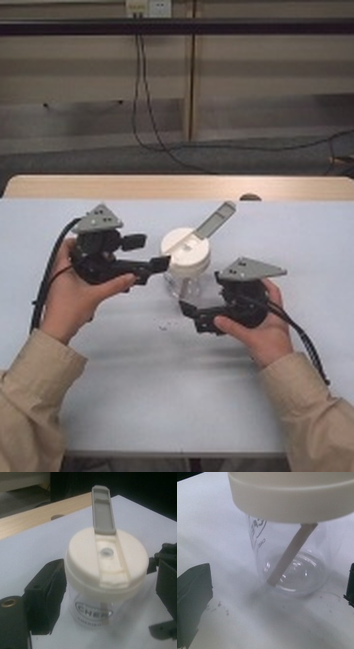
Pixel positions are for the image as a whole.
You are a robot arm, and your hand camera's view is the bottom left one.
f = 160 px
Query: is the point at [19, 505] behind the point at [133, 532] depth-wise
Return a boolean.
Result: true
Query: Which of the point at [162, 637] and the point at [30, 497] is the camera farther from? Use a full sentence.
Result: When the point at [162, 637] and the point at [30, 497] are compared by camera distance, the farther is the point at [30, 497].
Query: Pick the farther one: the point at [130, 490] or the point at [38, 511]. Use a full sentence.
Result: From the camera's viewpoint, the farther of the point at [130, 490] and the point at [38, 511] is the point at [130, 490].
